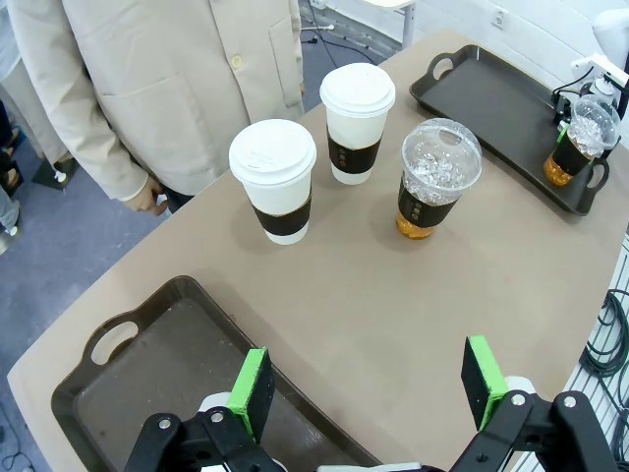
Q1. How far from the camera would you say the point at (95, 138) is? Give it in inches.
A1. 19.3in.

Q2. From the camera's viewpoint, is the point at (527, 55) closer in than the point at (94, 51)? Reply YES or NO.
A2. NO.

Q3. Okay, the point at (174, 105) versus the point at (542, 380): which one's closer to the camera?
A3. The point at (542, 380).

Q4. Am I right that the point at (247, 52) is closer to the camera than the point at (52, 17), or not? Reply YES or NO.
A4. NO.

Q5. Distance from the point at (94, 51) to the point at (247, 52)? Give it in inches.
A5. 9.1in.

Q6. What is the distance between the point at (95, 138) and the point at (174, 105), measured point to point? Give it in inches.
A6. 6.1in.

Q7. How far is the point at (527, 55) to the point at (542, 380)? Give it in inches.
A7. 80.4in.

